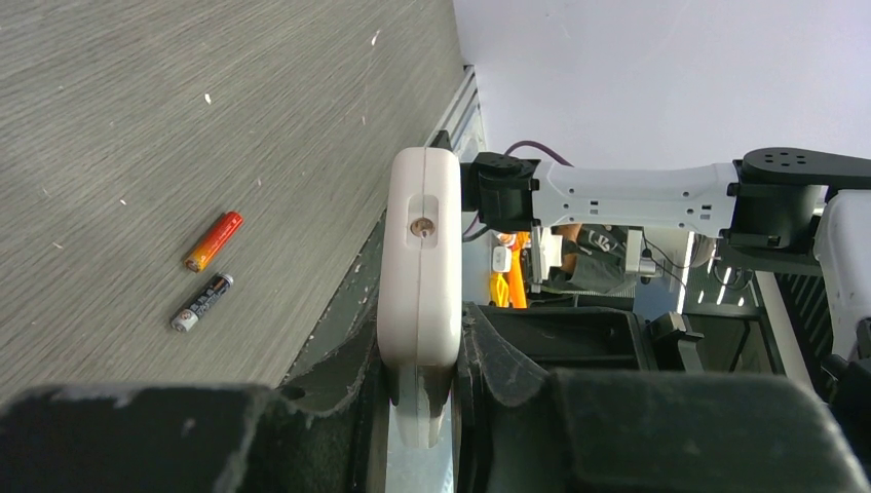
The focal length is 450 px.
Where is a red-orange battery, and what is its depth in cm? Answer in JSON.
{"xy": [228, 225], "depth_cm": 26.6}
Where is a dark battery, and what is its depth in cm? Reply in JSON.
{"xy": [219, 285], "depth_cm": 26.2}
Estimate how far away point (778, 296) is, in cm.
440.4
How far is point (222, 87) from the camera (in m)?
0.268
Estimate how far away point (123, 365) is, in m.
0.218
